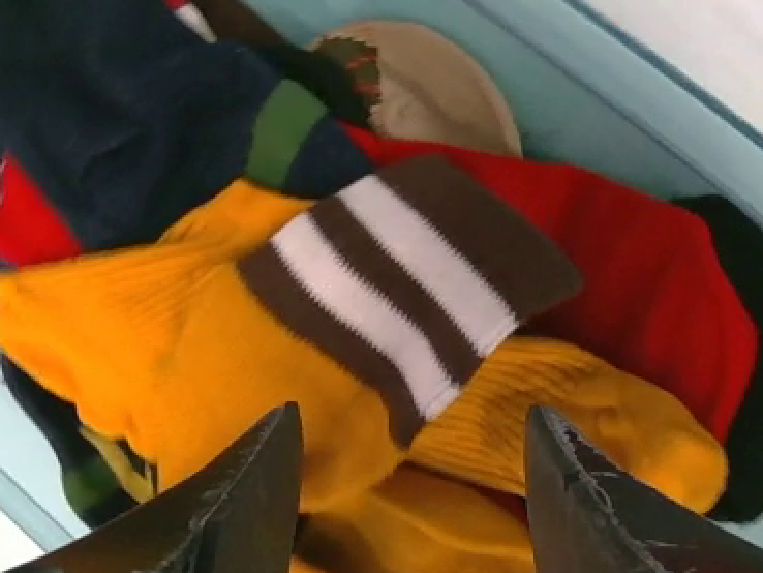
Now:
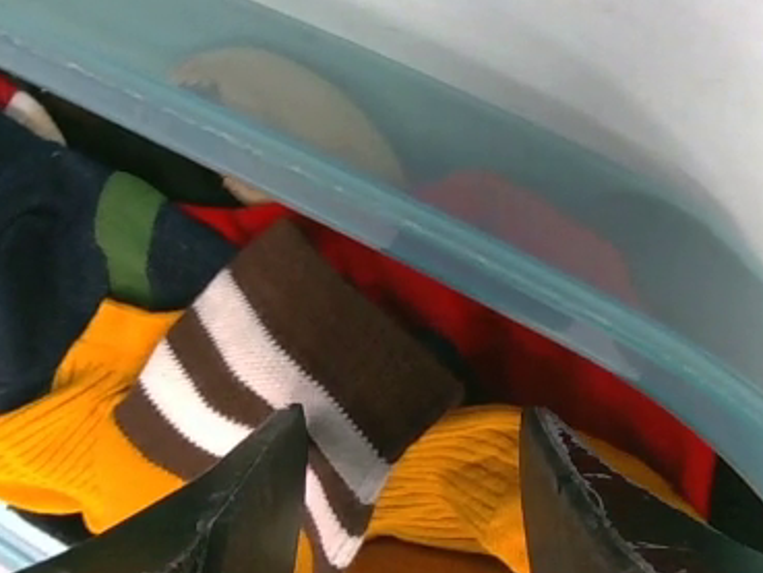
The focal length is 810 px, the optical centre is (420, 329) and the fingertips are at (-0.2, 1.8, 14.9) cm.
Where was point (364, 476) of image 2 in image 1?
[489, 329]
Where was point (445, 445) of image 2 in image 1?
[504, 371]
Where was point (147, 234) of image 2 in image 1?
[304, 133]
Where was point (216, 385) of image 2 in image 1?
[355, 251]
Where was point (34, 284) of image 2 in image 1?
[177, 148]
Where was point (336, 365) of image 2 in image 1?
[484, 245]
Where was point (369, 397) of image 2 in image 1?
[510, 271]
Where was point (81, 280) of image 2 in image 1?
[219, 159]
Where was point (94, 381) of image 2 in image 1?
[206, 243]
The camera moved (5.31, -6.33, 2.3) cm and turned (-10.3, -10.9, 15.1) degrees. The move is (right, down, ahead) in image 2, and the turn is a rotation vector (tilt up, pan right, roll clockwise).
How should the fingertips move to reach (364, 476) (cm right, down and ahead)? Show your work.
In image 1: (489, 329)
Lens distortion: small
Corrected for the turn = (489, 329) rotated by (10.3, 10.9, -15.1) degrees = (628, 140)
Parallax in y = 140 - 476 = -336 px
Pixels from centre = 140 - 329 = -189 px
Depth = (focal length * move down - pixels from centre * move ahead) / parallax = (810 * (-6.33) - (-189) * 2.3) / (-336) = (-5127.3 - (-434.7)) / (-336) = -4692.6 / (-336) = 14.0 cm
Right of the camera = (x - centre x) * depth / focal length = (364 - 420) * 14.0 / 810 = -1.0 cm
Down from the camera = (y - centre y) * depth / focal length = (476 - 329) * 14.0 / 810 = 2.5 cm
Offset = (right, down, depth) - fingertips = (-1.0, 2.5, 14.0) - (-0.2, 1.8, 14.9) = (-0.8, 0.7, -0.9) cm
Between the fingers? yes
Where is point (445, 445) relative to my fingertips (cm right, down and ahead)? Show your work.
In image 1: (504, 371)
Lens distortion: small
Corrected for the turn = (504, 371) rotated by (10.3, 10.9, -15.1) degrees = (654, 179)
Parallax in y = 179 - 445 = -266 px
Pixels from centre = 179 - 329 = -150 px
Depth = (focal length * move down - pixels from centre * move ahead) / parallax = (810 * (-6.33) - (-150) * 2.3) / (-266) = (-5127.3 - (-345)) / (-266) = -4782.3 / (-266) = 18.0 cm
Right of the camera = (x - centre x) * depth / focal length = (445 - 420) * 18.0 / 810 = 0.6 cm
Down from the camera = (y - centre y) * depth / focal length = (445 - 329) * 18.0 / 810 = 2.6 cm
Offset = (right, down, depth) - fingertips = (0.6, 2.6, 18.0) - (-0.2, 1.8, 14.9) = (0.8, 0.8, 3.1) cm
Between the fingers? no
